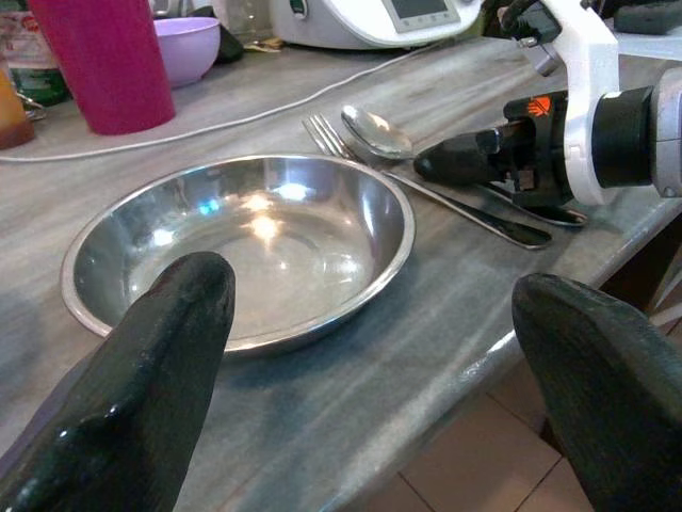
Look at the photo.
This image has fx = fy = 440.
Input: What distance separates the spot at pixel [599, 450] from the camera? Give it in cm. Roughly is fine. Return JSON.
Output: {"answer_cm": 7}
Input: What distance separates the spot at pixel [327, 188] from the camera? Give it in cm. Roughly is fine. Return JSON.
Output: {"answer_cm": 26}
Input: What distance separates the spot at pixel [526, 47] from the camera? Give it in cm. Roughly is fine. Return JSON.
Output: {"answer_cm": 22}
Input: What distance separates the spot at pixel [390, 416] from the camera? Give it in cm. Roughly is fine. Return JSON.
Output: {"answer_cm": 16}
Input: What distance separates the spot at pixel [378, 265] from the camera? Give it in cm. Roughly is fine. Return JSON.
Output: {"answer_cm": 22}
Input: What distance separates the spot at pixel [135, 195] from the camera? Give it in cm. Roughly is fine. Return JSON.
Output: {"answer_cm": 23}
